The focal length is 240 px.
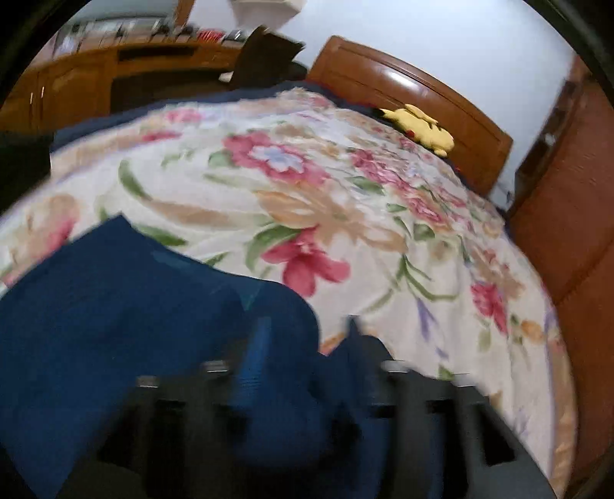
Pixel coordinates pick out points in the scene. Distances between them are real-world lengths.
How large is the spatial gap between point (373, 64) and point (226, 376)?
163.1 centimetres

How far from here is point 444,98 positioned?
1065 mm

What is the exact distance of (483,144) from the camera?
1.110m

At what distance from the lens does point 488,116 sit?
1.024m

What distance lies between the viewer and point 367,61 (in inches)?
42.92

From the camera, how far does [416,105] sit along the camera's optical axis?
1.143 meters

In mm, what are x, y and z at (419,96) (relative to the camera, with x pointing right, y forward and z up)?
(692, 1110, 956)

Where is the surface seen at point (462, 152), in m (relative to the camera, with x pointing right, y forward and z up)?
(0.990, 1.181, 0.641)

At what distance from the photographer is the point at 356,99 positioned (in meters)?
1.228

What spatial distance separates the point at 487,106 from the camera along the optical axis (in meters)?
0.996

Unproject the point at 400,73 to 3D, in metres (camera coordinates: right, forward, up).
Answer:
(0.578, 1.070, 1.095)

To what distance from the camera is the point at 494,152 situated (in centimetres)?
110.8

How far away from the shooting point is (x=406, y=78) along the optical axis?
42.56 inches

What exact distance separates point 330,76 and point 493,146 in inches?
44.76
